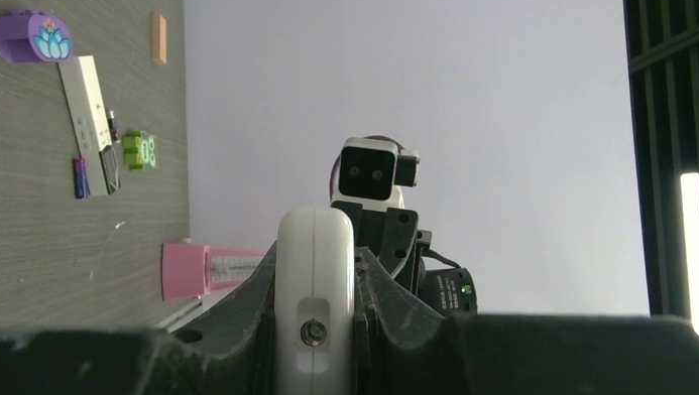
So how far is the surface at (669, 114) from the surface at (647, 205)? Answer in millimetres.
Approx. 510 mm.
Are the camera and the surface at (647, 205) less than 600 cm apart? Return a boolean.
True
